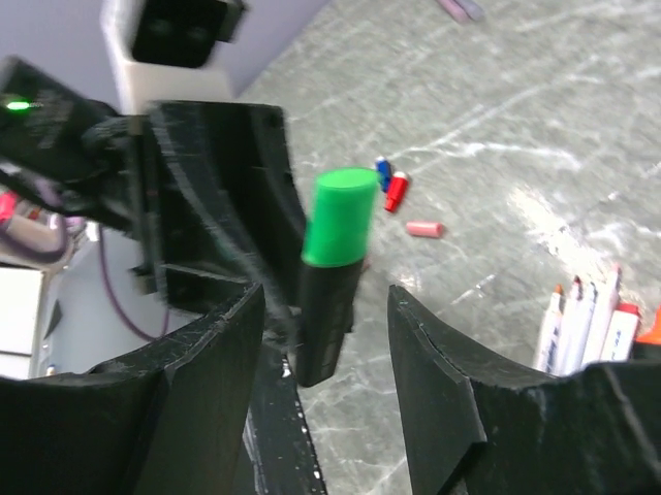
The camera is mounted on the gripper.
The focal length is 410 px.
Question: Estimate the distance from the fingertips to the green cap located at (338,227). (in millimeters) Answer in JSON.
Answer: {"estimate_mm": 26}

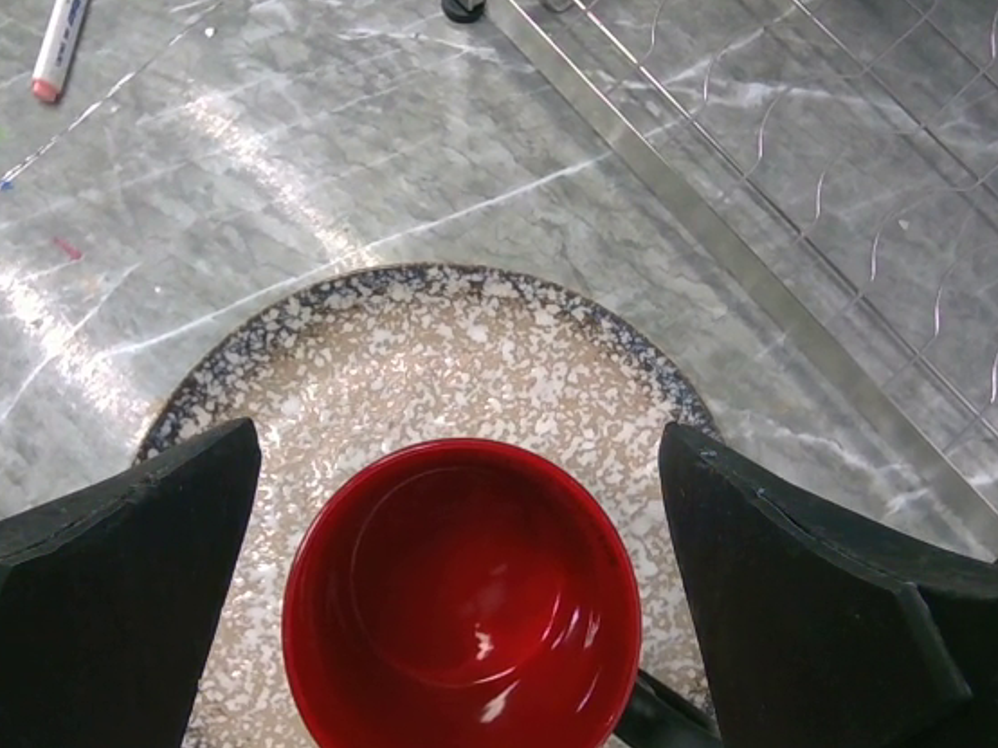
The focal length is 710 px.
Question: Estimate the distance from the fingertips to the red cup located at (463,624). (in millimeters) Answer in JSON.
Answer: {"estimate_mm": 175}

